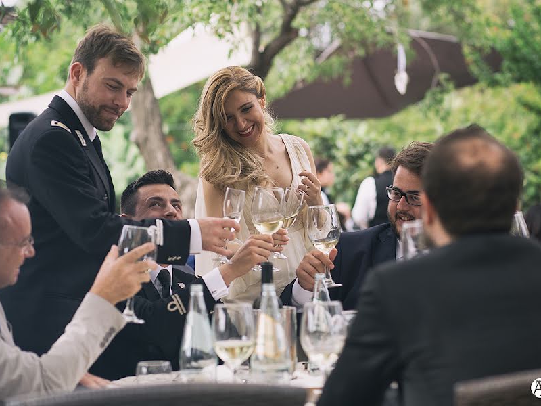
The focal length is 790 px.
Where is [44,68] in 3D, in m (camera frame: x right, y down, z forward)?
(-5.34, -3.19, 18.62)

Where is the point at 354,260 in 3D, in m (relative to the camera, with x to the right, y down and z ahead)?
(0.42, 0.29, 3.98)

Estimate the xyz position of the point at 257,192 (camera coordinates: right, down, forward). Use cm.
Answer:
(-5, -4, 314)

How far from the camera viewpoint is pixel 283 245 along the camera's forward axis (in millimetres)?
3454

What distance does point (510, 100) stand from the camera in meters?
15.4

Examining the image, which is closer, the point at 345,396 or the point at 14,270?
the point at 345,396

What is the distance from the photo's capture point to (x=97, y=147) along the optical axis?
3449 mm

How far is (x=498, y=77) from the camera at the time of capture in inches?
386

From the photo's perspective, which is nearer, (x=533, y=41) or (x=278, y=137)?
(x=278, y=137)

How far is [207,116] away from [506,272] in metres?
2.40

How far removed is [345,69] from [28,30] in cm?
554

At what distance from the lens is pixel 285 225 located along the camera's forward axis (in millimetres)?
3418

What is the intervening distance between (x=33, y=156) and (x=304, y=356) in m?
1.40

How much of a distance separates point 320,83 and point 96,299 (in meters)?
7.76

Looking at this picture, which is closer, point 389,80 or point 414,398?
point 414,398

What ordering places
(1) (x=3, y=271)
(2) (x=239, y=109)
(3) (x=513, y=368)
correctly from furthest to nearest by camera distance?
(2) (x=239, y=109), (1) (x=3, y=271), (3) (x=513, y=368)

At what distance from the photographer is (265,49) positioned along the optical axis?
776 cm

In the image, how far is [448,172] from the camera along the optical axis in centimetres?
184

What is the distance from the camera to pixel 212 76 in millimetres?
3966

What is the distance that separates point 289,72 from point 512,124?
6.94 metres

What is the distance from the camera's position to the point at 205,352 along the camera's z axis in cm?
240

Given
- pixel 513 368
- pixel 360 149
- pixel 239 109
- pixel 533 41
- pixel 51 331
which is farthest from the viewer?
pixel 360 149

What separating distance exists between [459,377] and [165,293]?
2.43 metres
